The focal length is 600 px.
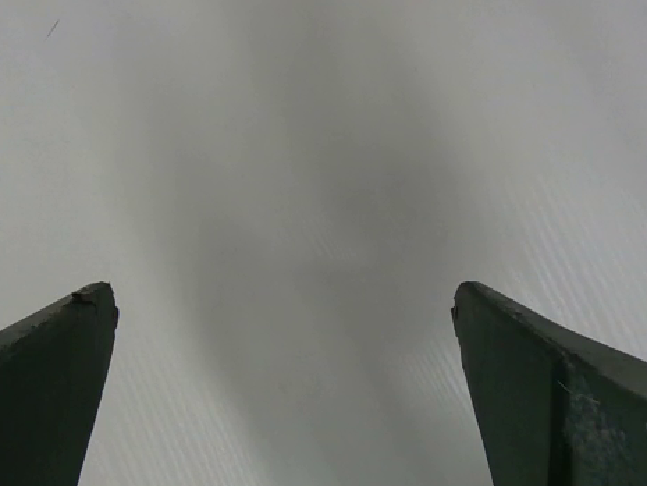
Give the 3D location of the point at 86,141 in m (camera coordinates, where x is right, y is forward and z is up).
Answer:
(-0.121, 0.298, 0.052)

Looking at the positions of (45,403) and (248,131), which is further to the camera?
(248,131)

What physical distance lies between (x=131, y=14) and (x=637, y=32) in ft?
0.799

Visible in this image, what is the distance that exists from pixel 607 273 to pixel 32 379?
0.822 ft

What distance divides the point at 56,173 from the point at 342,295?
0.519 ft

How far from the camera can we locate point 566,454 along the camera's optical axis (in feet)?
0.309

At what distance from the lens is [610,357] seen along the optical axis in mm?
99

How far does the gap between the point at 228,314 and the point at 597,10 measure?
0.733 ft

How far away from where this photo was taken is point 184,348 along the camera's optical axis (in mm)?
291

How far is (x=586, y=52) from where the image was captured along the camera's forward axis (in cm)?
28.1

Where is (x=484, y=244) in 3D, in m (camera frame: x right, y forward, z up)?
(0.074, 0.282, 0.000)

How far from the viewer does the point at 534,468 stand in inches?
4.17

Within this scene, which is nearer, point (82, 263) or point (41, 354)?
point (41, 354)

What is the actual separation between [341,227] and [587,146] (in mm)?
118

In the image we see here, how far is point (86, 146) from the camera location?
0.298 meters

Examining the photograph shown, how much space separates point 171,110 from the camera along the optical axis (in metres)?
0.295

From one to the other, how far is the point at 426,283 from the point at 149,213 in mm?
138

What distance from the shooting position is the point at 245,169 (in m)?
0.292

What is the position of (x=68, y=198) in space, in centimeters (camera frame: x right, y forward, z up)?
(-13.0, 29.8, 2.3)

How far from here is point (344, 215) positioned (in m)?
0.287

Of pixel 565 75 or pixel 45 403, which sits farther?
pixel 565 75
